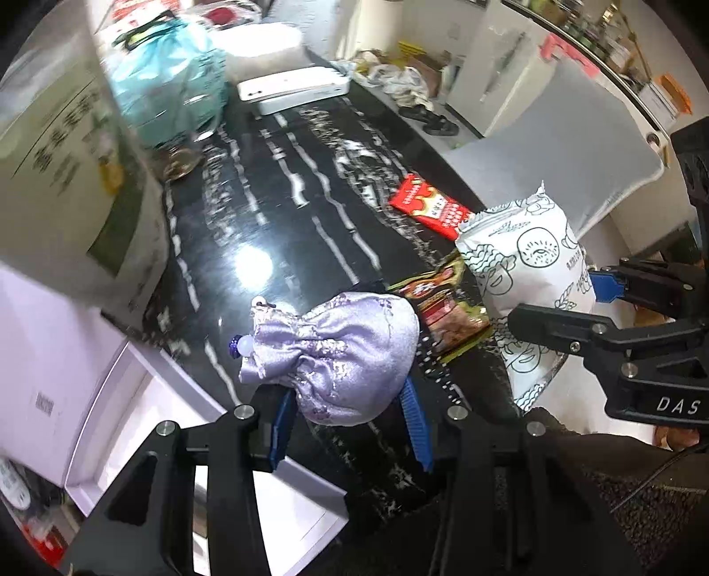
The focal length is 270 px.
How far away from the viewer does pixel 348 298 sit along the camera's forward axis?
10.4cm

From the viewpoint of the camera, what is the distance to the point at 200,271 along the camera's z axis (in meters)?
0.27

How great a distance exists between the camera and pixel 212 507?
0.04m

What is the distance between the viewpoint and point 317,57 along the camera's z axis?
1.193 ft

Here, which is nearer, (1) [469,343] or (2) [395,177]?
(1) [469,343]

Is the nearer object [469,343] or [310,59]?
[469,343]

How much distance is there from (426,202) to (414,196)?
0.02 metres

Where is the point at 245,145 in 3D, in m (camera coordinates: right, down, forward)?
(-0.151, -0.208, 0.330)

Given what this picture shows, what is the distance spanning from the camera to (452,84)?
1466 millimetres

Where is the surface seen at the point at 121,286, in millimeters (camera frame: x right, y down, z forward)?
(-229, -5, 201)

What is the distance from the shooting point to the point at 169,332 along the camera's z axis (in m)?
0.24

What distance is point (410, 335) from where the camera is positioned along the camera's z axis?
0.10 m

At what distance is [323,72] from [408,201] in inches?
11.54

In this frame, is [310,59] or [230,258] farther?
[310,59]

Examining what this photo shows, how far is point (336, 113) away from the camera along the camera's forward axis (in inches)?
14.48

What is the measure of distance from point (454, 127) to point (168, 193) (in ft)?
5.98

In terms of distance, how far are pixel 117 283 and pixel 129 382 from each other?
0.11m

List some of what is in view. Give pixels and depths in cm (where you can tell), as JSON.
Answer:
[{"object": "lilac satin drawstring pouch", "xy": [341, 354], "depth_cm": 9.0}, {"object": "open white box", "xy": [111, 398]}, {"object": "black marble table", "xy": [283, 212], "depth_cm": 29.9}]
